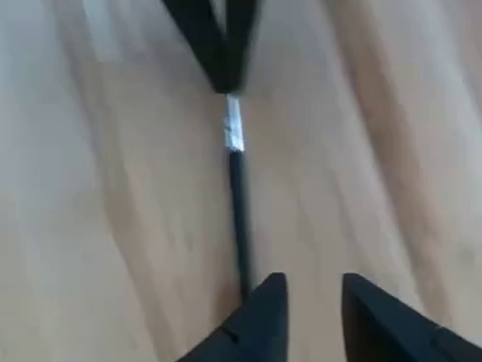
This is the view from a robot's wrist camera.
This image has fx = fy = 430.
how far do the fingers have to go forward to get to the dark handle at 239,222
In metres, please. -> 0.044 meters
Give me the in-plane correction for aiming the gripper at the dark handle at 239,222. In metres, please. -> left 0.025 meters / up 0.001 meters
